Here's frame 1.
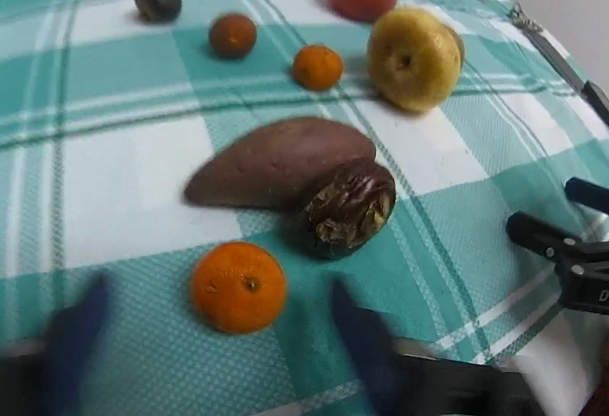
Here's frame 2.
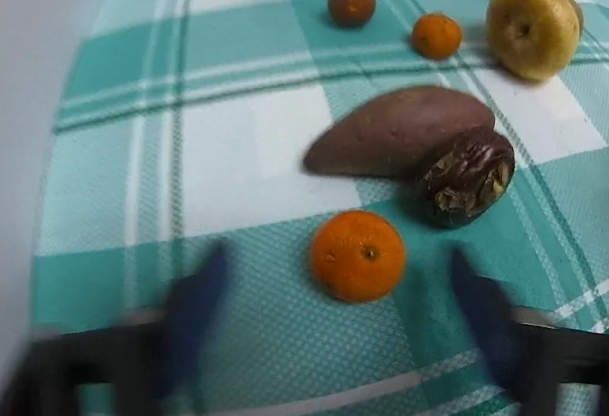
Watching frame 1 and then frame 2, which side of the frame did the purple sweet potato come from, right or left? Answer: left
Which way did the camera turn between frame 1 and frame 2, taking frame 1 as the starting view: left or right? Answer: left
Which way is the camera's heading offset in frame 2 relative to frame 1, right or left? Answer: left
